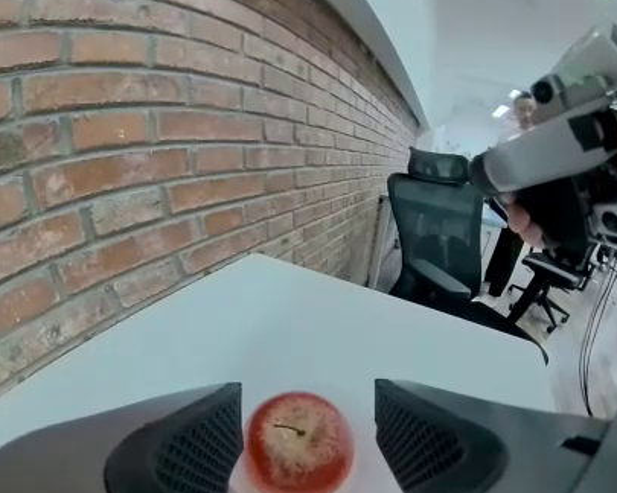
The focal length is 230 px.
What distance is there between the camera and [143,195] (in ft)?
0.974

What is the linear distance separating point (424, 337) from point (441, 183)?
3.006ft

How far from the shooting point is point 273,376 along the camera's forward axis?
0.767 ft

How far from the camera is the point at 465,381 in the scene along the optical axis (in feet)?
0.711

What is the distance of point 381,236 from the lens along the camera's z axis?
1566 mm

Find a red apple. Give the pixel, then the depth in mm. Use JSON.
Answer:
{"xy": [299, 443], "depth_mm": 105}

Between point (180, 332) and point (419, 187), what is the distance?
3.280ft

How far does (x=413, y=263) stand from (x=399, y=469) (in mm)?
617

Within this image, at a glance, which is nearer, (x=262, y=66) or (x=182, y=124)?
(x=182, y=124)

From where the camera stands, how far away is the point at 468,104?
9.022 ft

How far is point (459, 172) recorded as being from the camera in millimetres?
957

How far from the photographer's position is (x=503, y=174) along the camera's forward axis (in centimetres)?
9.4

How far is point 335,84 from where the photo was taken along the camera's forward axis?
68.8 centimetres

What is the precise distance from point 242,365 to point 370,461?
0.571 ft

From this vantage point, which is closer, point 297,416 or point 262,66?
point 297,416

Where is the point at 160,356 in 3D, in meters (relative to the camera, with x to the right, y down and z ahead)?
(-0.191, 0.137, 0.242)

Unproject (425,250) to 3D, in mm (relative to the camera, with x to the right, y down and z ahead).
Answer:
(498, 8, 912)

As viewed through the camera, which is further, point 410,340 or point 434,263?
point 434,263
